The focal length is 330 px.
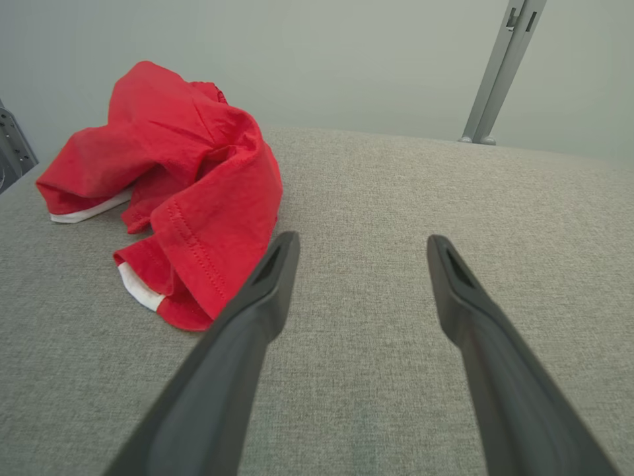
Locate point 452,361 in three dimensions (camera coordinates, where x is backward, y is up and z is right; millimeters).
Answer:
(-179, -71, 77)

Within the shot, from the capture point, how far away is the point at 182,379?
0.217 ft

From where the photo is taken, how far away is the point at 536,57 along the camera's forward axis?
0.58 m

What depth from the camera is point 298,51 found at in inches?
21.34

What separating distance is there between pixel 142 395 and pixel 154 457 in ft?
0.43

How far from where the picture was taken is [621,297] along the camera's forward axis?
8.34 inches

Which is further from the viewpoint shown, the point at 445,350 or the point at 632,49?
the point at 632,49

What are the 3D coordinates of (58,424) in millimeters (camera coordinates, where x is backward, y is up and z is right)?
(-155, -85, -117)

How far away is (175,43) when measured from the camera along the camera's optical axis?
516mm

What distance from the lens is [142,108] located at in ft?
0.65

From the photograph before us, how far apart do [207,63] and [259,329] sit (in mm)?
577

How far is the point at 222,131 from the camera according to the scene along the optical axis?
19.6 centimetres

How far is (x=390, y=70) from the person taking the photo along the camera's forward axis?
58.1 centimetres

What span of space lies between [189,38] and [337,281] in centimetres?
49.8

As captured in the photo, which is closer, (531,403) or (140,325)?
(531,403)

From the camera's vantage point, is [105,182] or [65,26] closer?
[105,182]

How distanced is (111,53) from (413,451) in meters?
0.65
